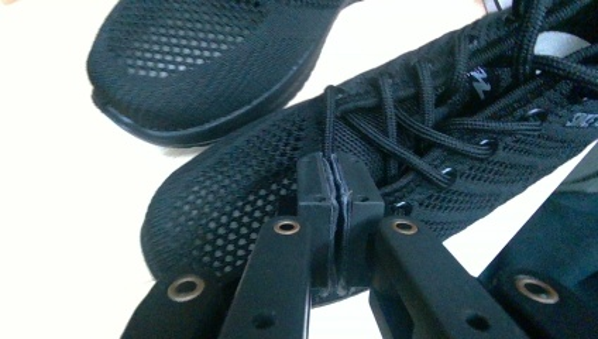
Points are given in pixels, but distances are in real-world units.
The spot at pixel (x=136, y=291) and the spot at pixel (x=31, y=134) sit about 10.6 cm from each other.
Relative to the camera, the spot at pixel (x=474, y=43) sits at a depth of 11.8 cm.
The spot at pixel (x=209, y=125) and the spot at pixel (x=454, y=151) sit about 11.4 cm from each other.
